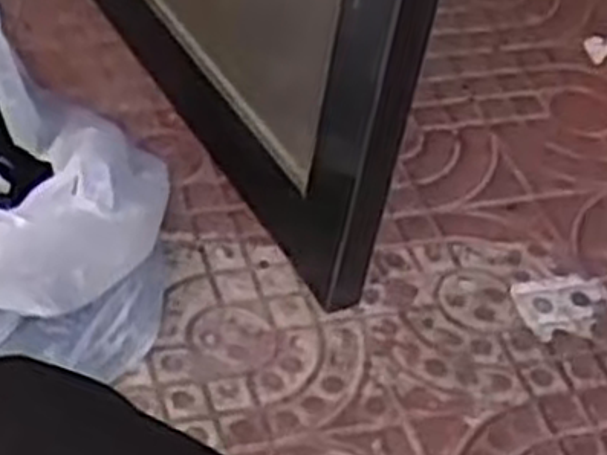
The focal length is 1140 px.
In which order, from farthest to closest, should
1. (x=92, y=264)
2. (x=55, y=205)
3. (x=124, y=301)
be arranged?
(x=124, y=301)
(x=92, y=264)
(x=55, y=205)

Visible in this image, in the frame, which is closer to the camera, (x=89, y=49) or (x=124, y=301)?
(x=124, y=301)

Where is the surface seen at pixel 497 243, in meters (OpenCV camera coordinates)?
(0.211, 0.018, 1.271)

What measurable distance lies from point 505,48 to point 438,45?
99mm

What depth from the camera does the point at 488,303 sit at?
1192 millimetres

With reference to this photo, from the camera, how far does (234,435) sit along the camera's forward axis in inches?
39.15

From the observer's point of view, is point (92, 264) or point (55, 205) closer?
point (55, 205)

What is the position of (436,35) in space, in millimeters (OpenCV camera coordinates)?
(182, -265, 1606)

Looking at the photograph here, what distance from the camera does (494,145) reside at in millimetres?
1414

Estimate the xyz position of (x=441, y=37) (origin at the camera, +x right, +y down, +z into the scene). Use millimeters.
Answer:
(187, -260, 1594)

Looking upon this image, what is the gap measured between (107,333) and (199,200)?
277 mm

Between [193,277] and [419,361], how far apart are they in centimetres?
23.7

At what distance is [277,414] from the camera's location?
102.1 cm

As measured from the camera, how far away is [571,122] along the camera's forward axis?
4.935ft

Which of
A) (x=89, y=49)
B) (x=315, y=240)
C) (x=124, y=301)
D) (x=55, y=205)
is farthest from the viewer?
(x=89, y=49)

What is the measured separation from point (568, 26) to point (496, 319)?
2.202ft

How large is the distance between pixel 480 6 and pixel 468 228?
1.671ft

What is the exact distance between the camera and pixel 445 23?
1639mm

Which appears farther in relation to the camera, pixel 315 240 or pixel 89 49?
pixel 89 49

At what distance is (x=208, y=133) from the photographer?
1169 mm

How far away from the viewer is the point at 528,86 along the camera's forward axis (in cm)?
153.0

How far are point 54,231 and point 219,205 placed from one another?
0.402 meters

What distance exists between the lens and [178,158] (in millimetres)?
1246
